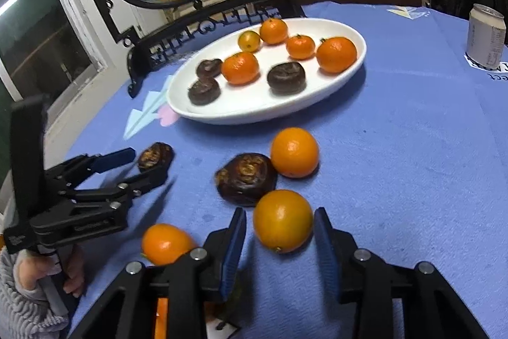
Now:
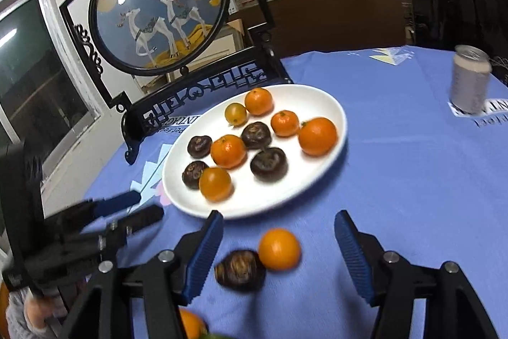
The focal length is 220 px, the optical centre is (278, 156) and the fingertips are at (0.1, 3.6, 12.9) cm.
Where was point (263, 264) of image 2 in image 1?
[275, 167]
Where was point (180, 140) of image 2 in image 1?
[188, 64]
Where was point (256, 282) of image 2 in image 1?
[265, 189]
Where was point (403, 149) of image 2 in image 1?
[420, 81]
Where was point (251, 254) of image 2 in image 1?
[262, 158]
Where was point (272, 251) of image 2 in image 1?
[287, 150]
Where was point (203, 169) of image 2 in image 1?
[213, 83]
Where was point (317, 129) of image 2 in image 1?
[337, 44]
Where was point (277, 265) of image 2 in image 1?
[291, 168]
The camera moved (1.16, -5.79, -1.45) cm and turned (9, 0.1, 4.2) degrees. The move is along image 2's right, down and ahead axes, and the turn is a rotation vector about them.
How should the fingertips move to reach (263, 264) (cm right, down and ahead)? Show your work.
Same point in image 1: (275, 167)
Lens distortion: too large to triangulate
Depth ≈ 16.9 cm
Right of the camera ≈ -1.2 cm
Down from the camera ≈ 9.1 cm
From the fingertips = (right, down, depth) - fingertips = (-1.2, 9.1, 16.9) - (0.1, 3.6, 12.9) = (-1.3, 5.5, 4.0) cm
Would the fingertips close on that exact spot? no
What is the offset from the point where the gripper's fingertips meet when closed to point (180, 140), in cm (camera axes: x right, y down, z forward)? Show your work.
Same point in image 1: (188, 64)
Lens distortion: too large to triangulate
Depth ≈ 33.0 cm
Right of the camera ≈ -15.8 cm
Down from the camera ≈ -2.5 cm
From the fingertips = (right, down, depth) - fingertips = (-15.8, -2.5, 33.0) - (0.1, 3.6, 12.9) = (-15.9, -6.1, 20.1) cm
Would the fingertips close on that exact spot? no
